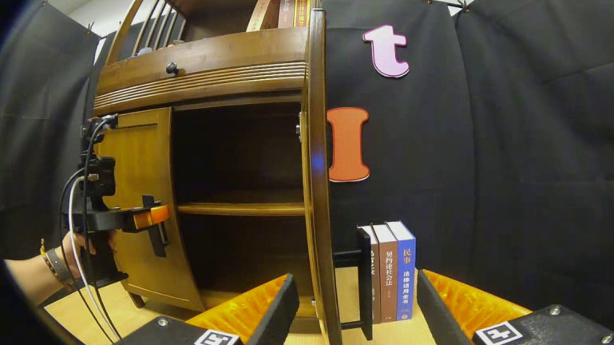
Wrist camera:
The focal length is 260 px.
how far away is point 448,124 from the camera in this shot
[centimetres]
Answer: 93.9
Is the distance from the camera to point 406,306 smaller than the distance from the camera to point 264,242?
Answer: Yep
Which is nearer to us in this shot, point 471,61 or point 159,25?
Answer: point 159,25
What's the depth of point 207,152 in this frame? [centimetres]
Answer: 83.0
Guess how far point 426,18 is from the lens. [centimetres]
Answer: 94.3
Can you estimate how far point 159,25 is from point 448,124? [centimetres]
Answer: 127.1
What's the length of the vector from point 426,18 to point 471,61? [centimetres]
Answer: 33.4
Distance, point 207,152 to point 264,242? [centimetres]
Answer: 39.4
